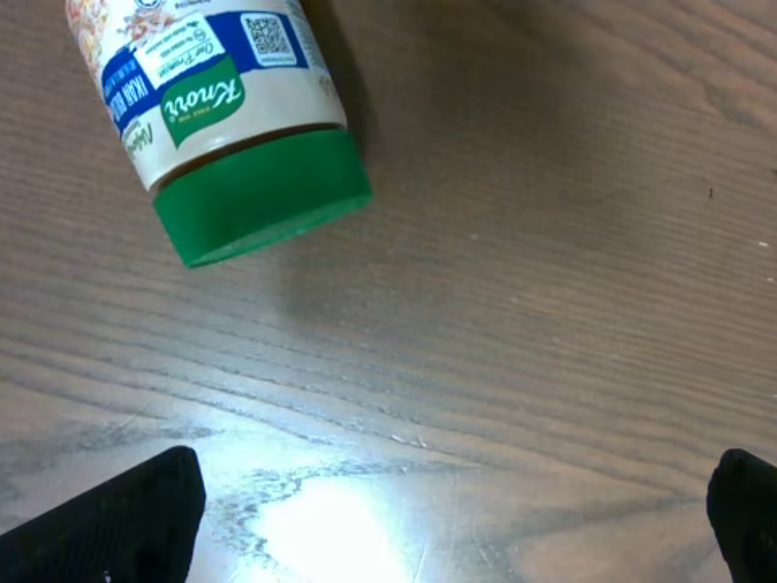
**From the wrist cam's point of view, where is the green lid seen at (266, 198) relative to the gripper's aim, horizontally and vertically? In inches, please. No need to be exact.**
Left: 2 in, then up: 1 in.

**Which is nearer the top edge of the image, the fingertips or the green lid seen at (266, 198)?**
The green lid seen at (266, 198).

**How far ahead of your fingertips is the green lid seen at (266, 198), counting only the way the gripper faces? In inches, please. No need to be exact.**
About 3 in.

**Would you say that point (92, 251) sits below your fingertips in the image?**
No.

